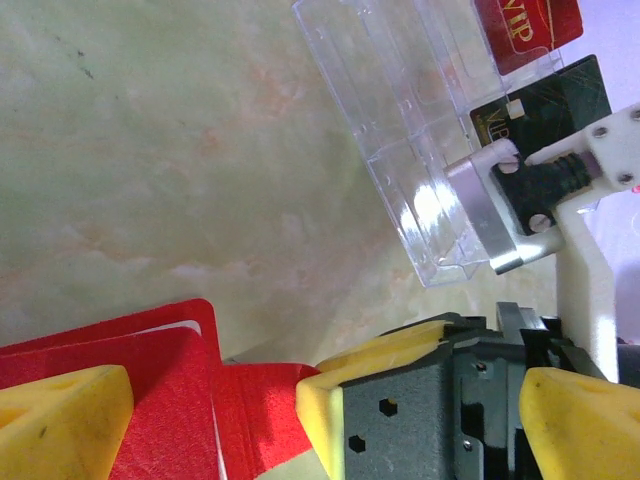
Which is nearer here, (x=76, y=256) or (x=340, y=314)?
(x=76, y=256)

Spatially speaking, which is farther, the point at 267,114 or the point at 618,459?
the point at 267,114

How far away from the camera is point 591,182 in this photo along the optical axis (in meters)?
0.118

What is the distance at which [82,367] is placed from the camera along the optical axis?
104mm

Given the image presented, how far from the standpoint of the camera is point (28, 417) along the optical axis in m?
0.066

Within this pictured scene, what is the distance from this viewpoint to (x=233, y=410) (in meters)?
0.157

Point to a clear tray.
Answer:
(400, 131)

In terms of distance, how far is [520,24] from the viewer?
0.785 feet

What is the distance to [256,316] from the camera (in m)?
0.176

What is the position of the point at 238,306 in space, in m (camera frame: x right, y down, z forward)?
(-0.036, 0.029, 0.171)

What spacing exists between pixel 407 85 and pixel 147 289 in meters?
0.231

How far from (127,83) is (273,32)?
0.305 ft

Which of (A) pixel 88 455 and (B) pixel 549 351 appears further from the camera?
(B) pixel 549 351

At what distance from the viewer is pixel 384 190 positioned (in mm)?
259

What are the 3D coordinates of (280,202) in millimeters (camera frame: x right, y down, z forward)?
(-20, -19, 196)

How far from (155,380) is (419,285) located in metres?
0.202

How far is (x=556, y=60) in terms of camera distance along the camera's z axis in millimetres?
247

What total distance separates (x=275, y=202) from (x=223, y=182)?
2.9cm
